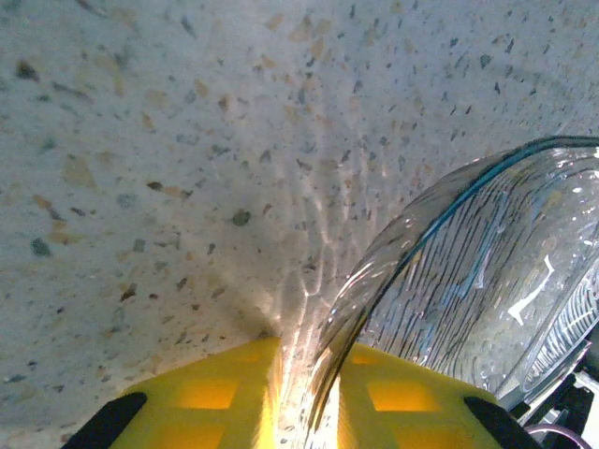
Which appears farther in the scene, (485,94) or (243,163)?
(485,94)

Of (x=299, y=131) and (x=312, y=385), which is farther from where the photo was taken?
(x=312, y=385)

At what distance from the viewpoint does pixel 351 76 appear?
0.217ft

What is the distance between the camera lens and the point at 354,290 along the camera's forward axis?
0.307 ft

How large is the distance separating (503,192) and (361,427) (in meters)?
0.098

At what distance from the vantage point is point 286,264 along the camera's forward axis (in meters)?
0.079

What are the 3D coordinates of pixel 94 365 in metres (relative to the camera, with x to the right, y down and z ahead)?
(-0.035, 0.025, 0.063)

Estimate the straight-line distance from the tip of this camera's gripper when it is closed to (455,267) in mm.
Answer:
66

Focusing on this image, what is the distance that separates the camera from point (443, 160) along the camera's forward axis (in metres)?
0.095

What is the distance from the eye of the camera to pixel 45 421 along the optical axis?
0.204 ft

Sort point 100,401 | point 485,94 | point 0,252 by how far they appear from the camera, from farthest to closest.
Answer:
point 485,94 → point 100,401 → point 0,252

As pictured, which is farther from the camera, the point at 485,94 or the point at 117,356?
the point at 485,94

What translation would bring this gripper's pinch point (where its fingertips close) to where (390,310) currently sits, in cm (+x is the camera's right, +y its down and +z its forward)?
(2.7, -0.7, 2.0)

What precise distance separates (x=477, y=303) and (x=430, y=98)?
4.29 inches

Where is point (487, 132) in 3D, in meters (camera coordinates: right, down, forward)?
(0.053, -0.026, 0.102)

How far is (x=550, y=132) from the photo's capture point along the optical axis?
12.7 centimetres

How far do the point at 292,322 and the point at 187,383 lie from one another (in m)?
0.030

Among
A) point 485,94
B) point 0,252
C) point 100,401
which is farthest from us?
point 485,94

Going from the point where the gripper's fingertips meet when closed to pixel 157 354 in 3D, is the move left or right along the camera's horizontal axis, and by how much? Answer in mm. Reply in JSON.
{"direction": "left", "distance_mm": 29}

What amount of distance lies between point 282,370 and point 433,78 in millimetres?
77

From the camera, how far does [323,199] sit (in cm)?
7.6

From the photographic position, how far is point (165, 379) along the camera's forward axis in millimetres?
68

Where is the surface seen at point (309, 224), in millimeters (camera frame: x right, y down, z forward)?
(2, 0, 77)

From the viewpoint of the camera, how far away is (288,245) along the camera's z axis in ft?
0.251

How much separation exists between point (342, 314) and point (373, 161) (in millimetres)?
40

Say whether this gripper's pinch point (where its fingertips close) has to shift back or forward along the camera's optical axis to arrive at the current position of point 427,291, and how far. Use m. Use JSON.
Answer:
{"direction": "forward", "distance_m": 0.029}

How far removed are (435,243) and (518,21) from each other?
0.061m
